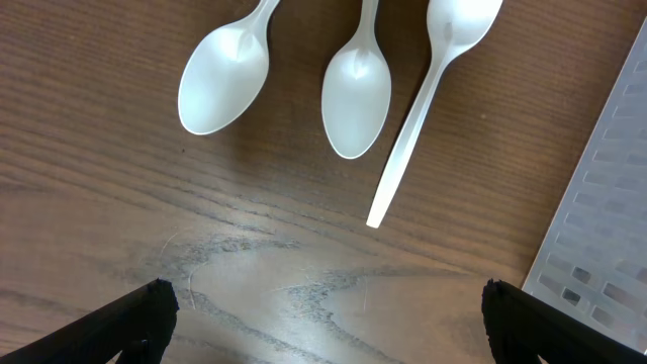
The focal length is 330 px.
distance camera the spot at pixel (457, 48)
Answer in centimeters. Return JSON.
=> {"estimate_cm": 18.1}
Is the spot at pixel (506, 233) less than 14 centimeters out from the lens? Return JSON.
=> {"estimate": false}
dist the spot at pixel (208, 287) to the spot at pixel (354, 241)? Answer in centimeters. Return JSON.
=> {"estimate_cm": 9.3}
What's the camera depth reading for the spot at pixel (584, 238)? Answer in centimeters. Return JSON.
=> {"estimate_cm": 18.5}
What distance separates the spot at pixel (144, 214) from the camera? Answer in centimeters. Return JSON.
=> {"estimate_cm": 18.6}
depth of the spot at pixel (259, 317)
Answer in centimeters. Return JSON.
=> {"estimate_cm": 20.5}
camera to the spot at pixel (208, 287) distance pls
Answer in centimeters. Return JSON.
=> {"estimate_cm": 19.8}
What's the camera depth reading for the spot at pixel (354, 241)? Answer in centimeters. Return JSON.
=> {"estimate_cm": 20.2}
